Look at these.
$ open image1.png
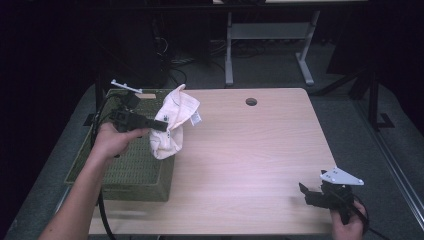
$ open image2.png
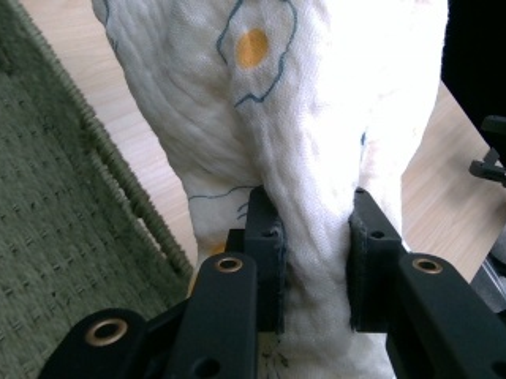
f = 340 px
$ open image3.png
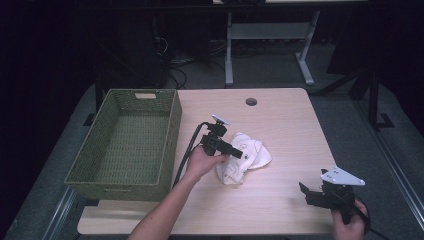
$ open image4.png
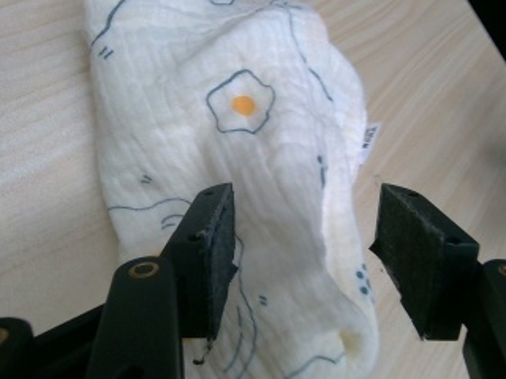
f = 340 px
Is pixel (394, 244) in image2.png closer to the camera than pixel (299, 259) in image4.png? yes
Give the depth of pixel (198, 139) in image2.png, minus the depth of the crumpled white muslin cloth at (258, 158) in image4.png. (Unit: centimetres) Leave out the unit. -2.6
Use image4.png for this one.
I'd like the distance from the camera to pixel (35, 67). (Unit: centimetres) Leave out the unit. 14.1
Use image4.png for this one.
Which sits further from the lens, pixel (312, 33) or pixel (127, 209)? pixel (312, 33)
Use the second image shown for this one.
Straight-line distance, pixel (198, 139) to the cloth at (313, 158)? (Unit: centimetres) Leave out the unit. 3.5
